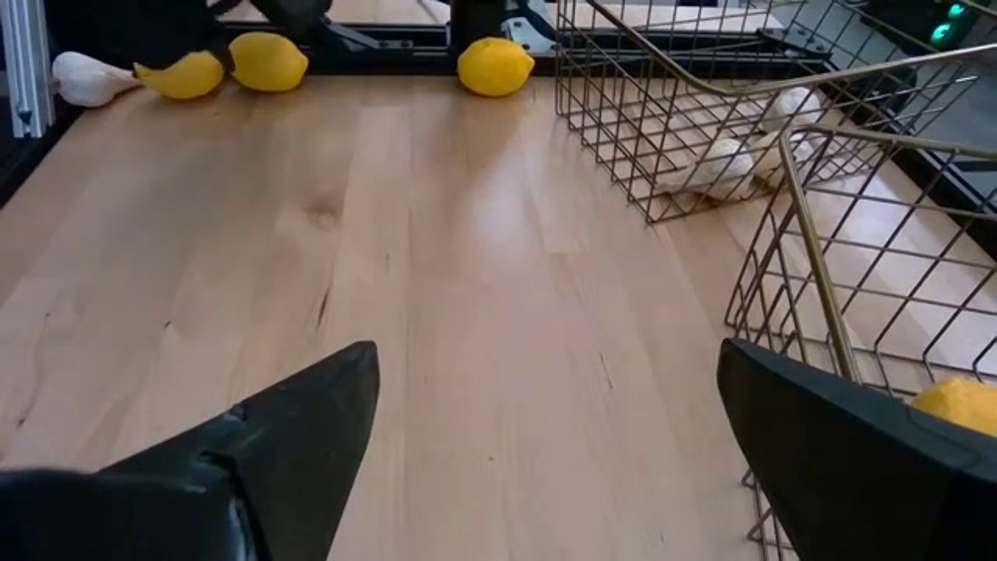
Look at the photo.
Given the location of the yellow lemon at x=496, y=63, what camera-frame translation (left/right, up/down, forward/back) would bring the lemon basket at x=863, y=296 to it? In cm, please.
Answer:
left: 25.3, up: 21.2, forward: 12.3
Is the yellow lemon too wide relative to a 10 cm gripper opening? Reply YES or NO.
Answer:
NO
